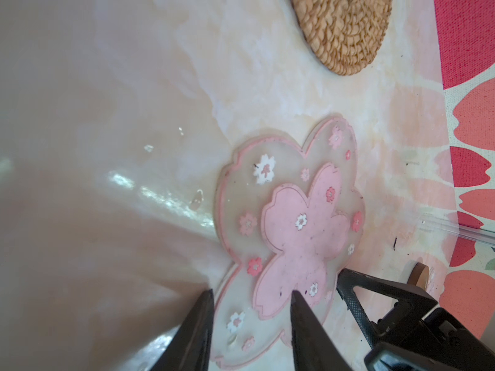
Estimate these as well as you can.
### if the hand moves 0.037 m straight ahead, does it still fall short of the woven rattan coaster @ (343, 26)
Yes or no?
Yes

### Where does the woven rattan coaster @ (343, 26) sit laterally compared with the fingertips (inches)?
2.0 in right

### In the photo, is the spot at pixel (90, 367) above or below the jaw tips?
Below

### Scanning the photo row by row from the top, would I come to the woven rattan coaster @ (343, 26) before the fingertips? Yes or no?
Yes

